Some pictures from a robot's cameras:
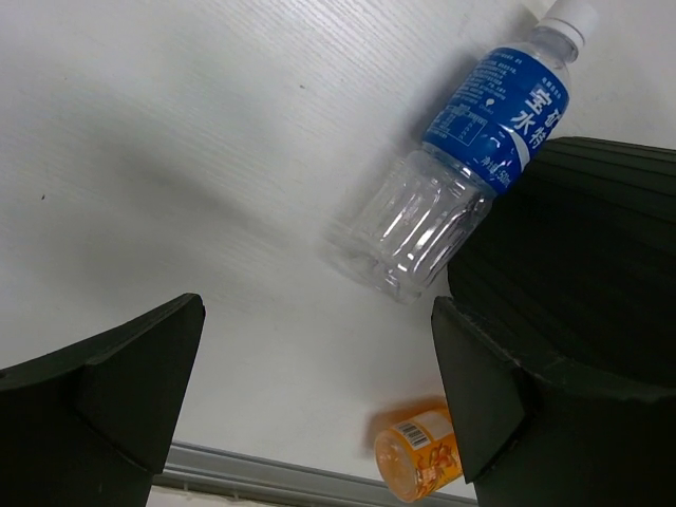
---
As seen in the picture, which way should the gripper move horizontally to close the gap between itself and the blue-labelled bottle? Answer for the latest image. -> right
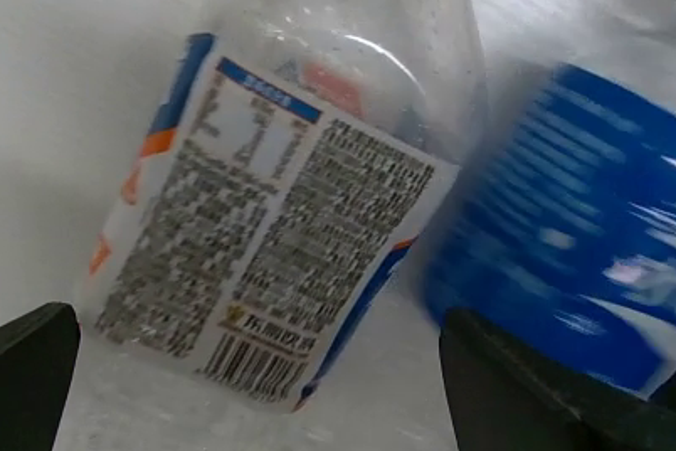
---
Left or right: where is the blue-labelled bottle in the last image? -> right
